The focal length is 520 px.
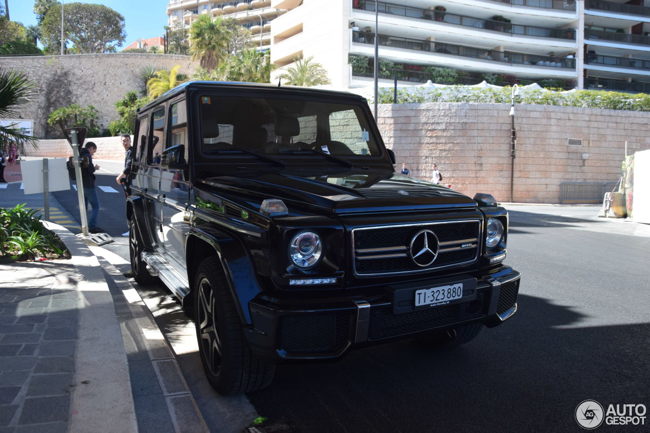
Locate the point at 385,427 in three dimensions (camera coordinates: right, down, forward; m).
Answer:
(0.33, 1.16, 2.85)

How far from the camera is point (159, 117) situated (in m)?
4.87

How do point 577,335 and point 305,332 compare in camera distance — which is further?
point 577,335

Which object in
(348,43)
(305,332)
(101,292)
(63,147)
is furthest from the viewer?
(63,147)

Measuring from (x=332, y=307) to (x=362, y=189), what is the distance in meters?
0.86

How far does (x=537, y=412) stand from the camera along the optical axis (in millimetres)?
3023

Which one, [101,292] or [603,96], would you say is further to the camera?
[603,96]

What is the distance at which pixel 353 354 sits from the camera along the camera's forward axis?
4020mm

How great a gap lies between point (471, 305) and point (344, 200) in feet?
3.45

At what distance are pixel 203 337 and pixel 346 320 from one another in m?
1.18

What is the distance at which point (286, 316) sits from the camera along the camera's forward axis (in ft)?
8.40

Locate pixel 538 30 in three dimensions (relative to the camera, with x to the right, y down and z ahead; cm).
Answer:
(1925, -1679, 4691)

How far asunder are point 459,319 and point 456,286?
233mm

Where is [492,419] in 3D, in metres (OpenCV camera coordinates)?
(0.95, 1.15, 2.94)

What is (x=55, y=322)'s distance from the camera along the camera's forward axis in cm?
417

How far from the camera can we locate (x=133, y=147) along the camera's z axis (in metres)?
6.32

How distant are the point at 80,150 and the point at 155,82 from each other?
161 feet

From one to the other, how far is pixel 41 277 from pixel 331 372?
382 cm

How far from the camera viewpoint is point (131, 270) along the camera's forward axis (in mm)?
6594

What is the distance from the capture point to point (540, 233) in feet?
40.6

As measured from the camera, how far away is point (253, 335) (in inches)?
105

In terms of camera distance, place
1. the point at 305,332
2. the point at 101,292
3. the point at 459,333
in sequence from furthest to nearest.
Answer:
the point at 101,292 > the point at 459,333 > the point at 305,332
